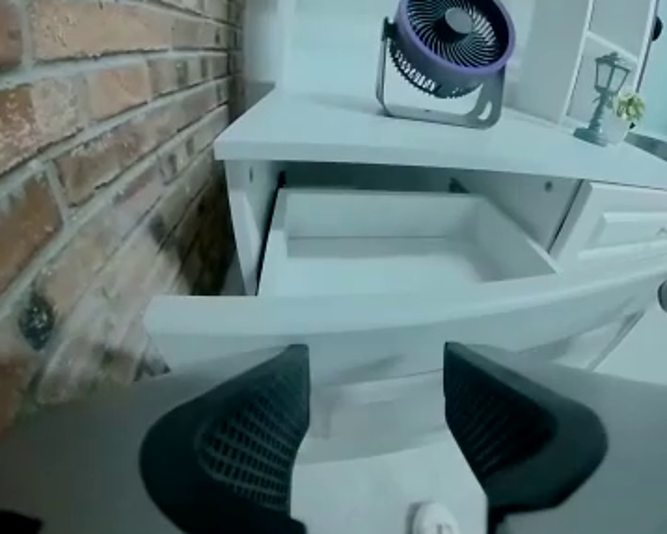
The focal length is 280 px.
Q: Guess how far the spot at pixel [190, 268] is from the lens. Tell me briefly.
A: The spot at pixel [190, 268] sits about 449 mm away.
Q: Range to the spot at pixel [159, 162]? Tell me briefly.
A: Estimated at 322 mm.
Q: What's the depth to the drawer at [397, 255]? Tell me briefly.
A: It's 362 mm away.
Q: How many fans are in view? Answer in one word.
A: one
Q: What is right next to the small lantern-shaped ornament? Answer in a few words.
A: a small potted plant
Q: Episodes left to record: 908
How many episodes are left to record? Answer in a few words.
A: 908 episodes
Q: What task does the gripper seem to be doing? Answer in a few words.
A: opening or closing a drawer
